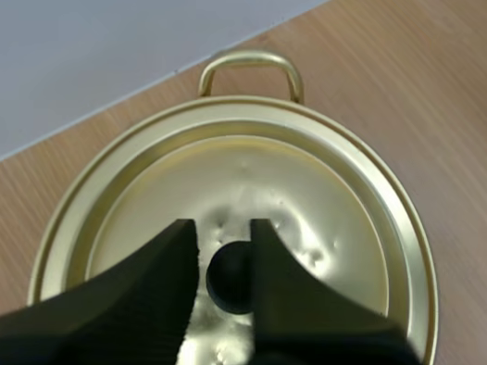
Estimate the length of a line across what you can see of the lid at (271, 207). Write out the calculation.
True span: about 16.2 cm
Opposite edges: (57, 210), (413, 206)
Span in the image = sqrt((413 - 57)^2 + (210 - 206)^2) = 356 px
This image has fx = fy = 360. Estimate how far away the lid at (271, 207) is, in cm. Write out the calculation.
Distance = focal length * true span / span in the image = 360 * 16.2 / 356 = 16.4 cm
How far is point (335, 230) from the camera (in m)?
0.165
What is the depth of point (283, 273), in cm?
8.0
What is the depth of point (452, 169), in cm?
25.4
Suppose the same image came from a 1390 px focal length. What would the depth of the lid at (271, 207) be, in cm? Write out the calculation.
Distance = focal length * true span / span in the image = 1390 * 16.2 / 356 = 63.3 cm
